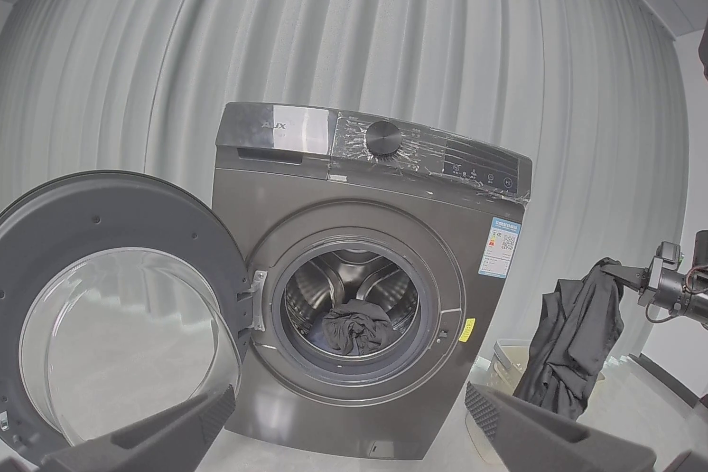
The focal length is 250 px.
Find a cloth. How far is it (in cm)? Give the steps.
Pixel: (359, 326)
Edge pixels: (326, 341), (387, 315)
Span in the image = sqrt((387 - 326)^2 + (341 - 315)^2) = 66 px
Physical span ≈ 17.4 cm
Depth = focal length * physical span / span in the image = 250 * 17.4 / 66 = 65.9 cm
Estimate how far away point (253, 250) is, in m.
0.454
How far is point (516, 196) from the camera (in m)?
0.386
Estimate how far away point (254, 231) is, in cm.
44.3
